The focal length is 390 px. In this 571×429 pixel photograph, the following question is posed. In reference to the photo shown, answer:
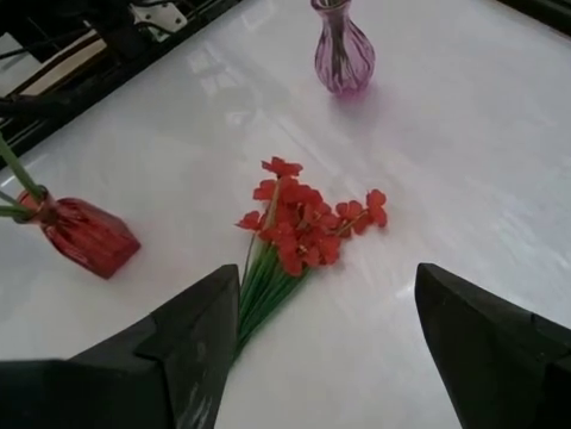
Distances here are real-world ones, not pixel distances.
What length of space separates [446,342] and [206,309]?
0.178ft

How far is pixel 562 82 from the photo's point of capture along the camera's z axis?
365 millimetres

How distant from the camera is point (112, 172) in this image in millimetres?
492

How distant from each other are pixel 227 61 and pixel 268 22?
83mm

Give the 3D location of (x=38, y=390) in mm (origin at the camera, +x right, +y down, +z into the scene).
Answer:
(-23, 16, 36)

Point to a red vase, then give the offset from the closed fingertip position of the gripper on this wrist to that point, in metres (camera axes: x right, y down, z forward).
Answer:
(86, 234), offset (-0.201, 0.000, 0.257)

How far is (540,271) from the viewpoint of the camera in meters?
0.295

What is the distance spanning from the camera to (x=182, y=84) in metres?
0.530

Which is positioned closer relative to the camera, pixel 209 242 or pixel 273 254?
pixel 273 254

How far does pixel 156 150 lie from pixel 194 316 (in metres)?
0.447

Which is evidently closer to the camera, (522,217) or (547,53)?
(522,217)

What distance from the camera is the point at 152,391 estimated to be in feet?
0.177

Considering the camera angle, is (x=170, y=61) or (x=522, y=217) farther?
(x=170, y=61)

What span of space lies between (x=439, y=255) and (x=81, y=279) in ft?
1.228

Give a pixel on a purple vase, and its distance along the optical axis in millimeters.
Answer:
[342,60], 383 millimeters

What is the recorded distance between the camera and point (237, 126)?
46.3 cm

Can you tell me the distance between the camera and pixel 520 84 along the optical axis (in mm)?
378

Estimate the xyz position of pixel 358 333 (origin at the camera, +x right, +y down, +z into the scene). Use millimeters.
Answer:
(61, 98, 316)

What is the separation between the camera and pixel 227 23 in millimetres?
564
